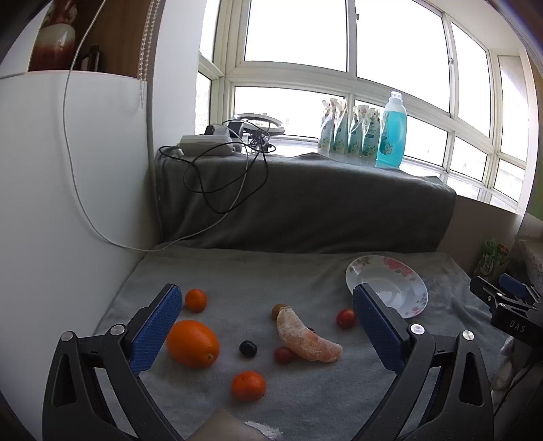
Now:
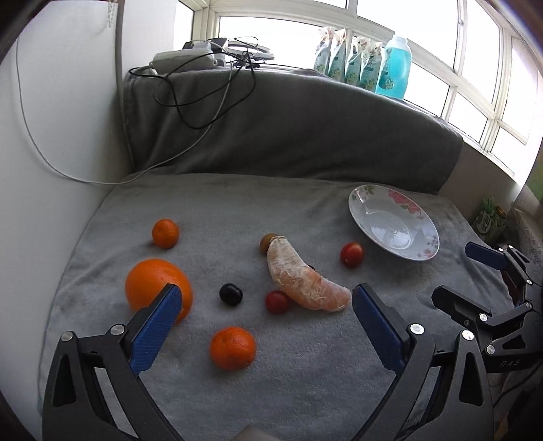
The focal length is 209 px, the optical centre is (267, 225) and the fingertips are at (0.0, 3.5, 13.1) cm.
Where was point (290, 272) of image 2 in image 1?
[294, 333]
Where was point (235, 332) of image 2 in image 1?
[250, 374]
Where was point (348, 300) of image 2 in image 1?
[340, 353]
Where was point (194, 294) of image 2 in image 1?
[220, 347]
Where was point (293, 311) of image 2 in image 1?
[295, 362]
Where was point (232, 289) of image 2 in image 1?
[250, 345]
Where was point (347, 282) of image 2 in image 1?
[341, 340]
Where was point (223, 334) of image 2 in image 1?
[241, 376]
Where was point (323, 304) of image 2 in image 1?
[319, 356]
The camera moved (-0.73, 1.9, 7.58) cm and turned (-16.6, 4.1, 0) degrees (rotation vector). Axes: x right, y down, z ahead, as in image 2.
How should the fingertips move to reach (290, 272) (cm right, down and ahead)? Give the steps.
In image 1: (294, 333)
Lens distortion: too large to triangulate
Depth ≈ 20.2 cm
Right of the camera = (x − centre x) × depth / focal length = (290 − 267) × 20.2 / 209 = 2.2 cm
Down from the camera = (y − centre y) × depth / focal length = (272 − 225) × 20.2 / 209 = 4.5 cm
Offset = (right, down, depth) − fingertips = (2.2, 4.5, 20.2) − (0.0, 3.5, 13.1) = (2.2, 1.0, 7.1) cm
If I closed now, would that point be between the fingertips? no
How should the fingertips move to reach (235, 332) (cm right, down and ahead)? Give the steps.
In image 1: (250, 374)
Lens distortion: too large to triangulate
Depth ≈ 15.8 cm
Right of the camera ≈ -2.7 cm
Down from the camera ≈ 9.0 cm
Offset = (right, down, depth) − fingertips = (-2.7, 9.0, 15.8) − (0.0, 3.5, 13.1) = (-2.7, 5.5, 2.7) cm
If I closed now, would that point be between the fingertips? no
